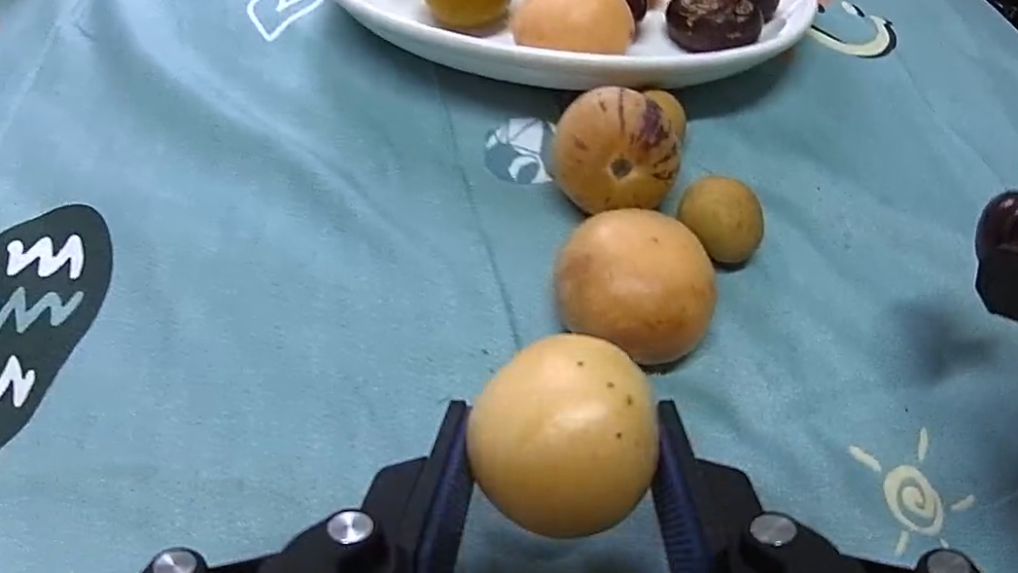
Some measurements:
**Question:** If a tool sweeps the pale yellow round fruit @ (562, 437) rightward in the camera image, does the pale yellow round fruit @ (562, 437) get closer to the small tan longan-like fruit @ (720, 218)?
**Answer:** Yes

**Question:** To hide the small tan longan-like fruit @ (720, 218), which half of the photo should you cover, the right or left?
**Answer:** Right

**Question:** If they were matching objects, which would take up more pixels in this wrist-camera shot, the purple-streaked pepino melon or the pale yellow round fruit @ (562, 437)?
**Answer:** The pale yellow round fruit

**Question:** In OpenGL-style texture coordinates with v = 0 at the bottom of the image, which has the smaller v, the pale yellow round fruit @ (562, 437) or the purple-streaked pepino melon?
**Answer:** The pale yellow round fruit

